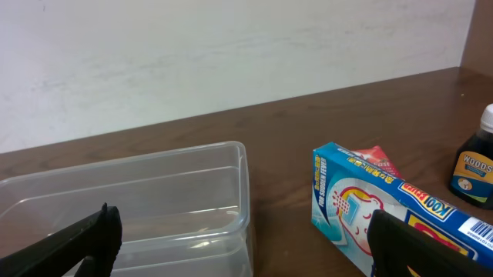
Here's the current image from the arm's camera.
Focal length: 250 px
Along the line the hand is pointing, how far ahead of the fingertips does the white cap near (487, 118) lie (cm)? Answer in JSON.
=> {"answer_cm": 15.3}
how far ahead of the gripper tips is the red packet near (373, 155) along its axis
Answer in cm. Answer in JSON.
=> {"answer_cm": 22.1}
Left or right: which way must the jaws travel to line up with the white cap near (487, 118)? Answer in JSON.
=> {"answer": "right"}
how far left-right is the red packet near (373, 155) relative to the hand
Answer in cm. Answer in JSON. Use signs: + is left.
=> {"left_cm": -17.1}
